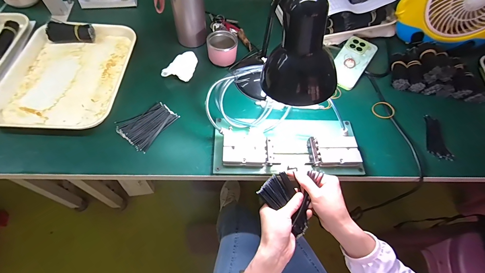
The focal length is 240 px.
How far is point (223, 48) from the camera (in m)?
0.530
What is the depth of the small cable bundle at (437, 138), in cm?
50.2
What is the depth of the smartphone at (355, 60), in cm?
58.4
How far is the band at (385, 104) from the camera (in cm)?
53.2
